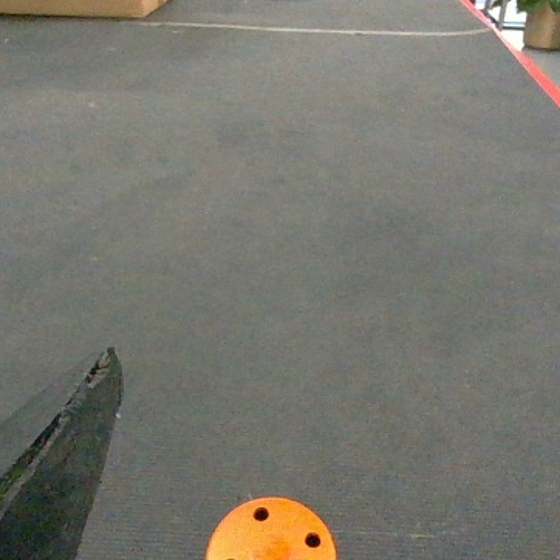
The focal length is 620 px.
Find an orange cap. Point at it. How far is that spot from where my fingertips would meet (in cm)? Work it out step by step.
Where the fingertips would meet: pixel (347, 380), depth ≈ 10.1 cm
Orange cap: pixel (271, 556), depth ≈ 21.9 cm
Forward = object depth - fingertip depth = 21.9 - 10.1 = 11.8 cm
Right of the fingertips ≈ -1.6 cm
Down from the fingertips ≈ 9.0 cm
Total distance = √(forward² + right² + down²) = √(11.8² + (-1.6)² + 9.0²) = 14.9 cm
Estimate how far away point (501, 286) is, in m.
0.500
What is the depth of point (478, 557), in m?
0.298
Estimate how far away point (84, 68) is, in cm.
101.2
